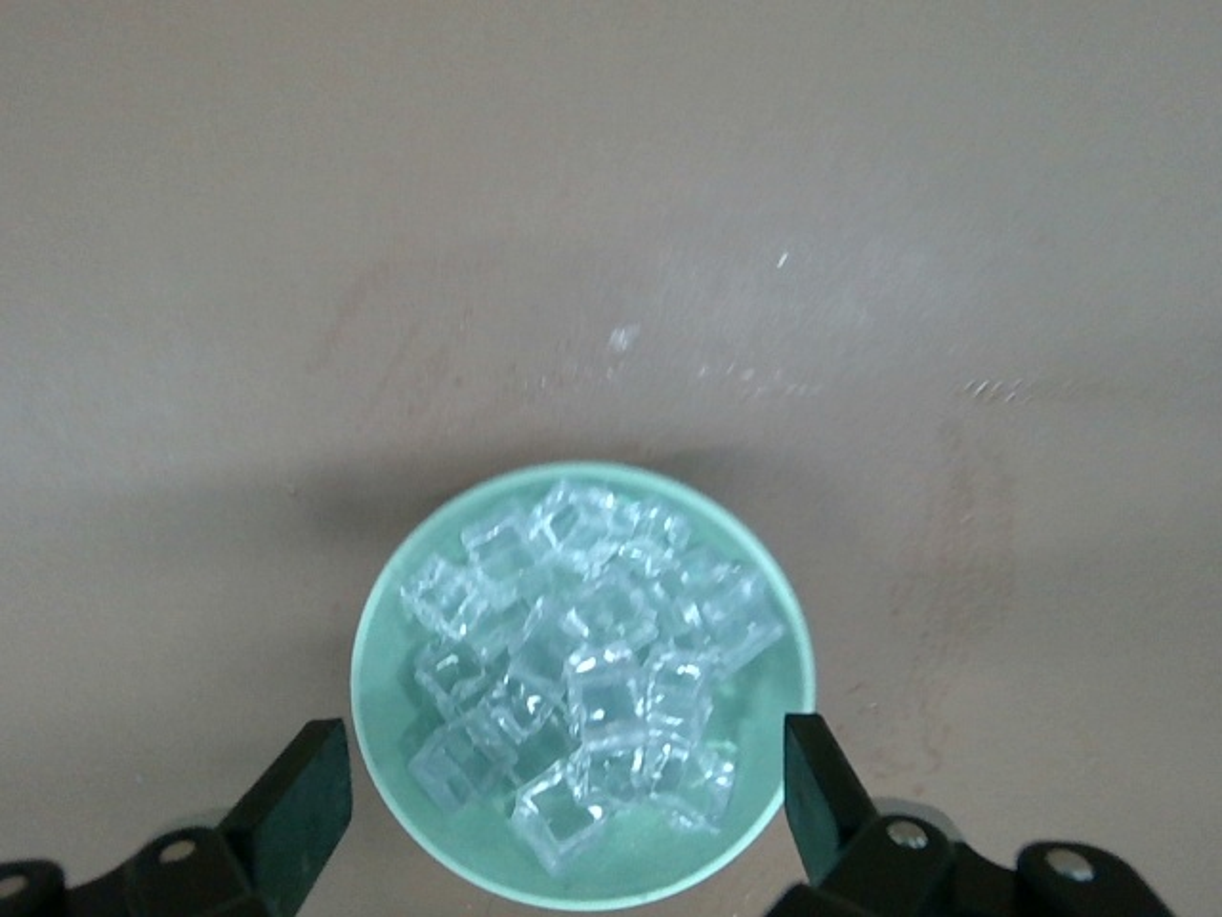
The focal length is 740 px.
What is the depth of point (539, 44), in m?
0.247
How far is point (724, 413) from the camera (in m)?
0.258
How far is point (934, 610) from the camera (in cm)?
26.2
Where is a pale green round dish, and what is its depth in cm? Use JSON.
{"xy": [642, 864], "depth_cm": 22.6}
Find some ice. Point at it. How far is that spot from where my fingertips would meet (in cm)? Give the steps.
Where the fingertips would meet: pixel (566, 730), depth ≈ 16.4 cm
Ice: pixel (548, 820), depth ≈ 22.9 cm
Ahead = object depth - fingertip depth = 22.9 - 16.4 = 6.5 cm
Right of the fingertips ≈ -1.0 cm
Down from the fingertips ≈ 5.2 cm
Total distance = sqrt(ahead^2 + right^2 + down^2) = sqrt(6.5^2 + (-1.0)^2 + 5.2^2) = 8.4 cm
